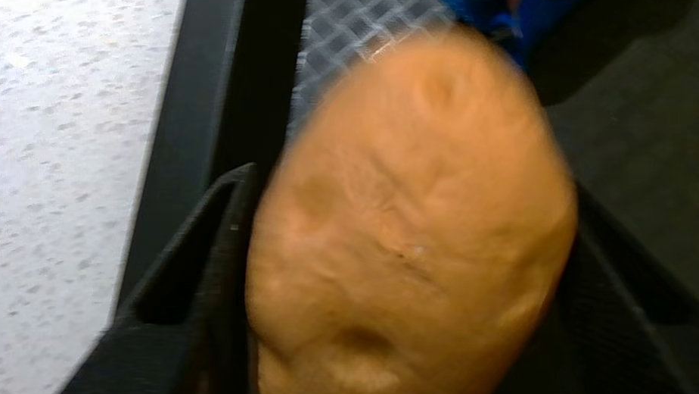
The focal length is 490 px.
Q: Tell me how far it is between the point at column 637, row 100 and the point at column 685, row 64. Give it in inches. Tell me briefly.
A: Around 0.8 inches.
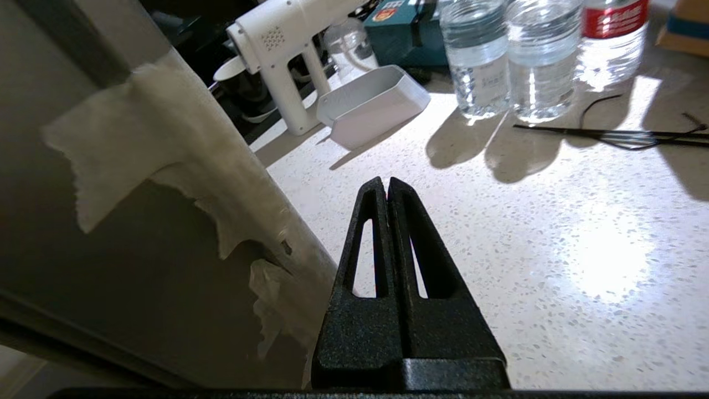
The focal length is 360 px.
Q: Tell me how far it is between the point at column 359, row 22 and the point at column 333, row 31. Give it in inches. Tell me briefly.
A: Around 2.0 inches.
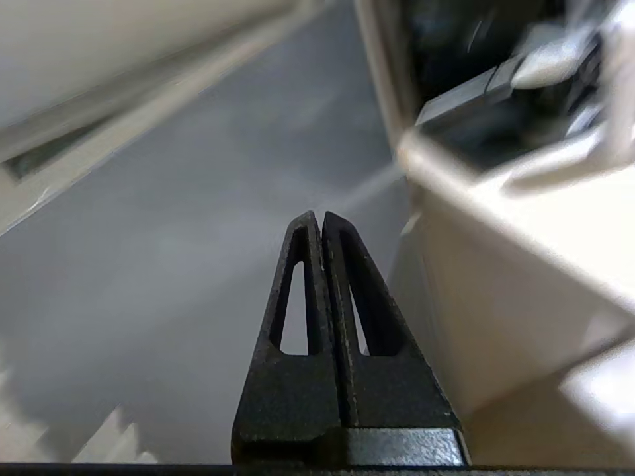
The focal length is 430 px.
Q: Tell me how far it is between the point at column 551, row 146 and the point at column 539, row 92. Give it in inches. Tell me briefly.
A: Around 3.7 inches.
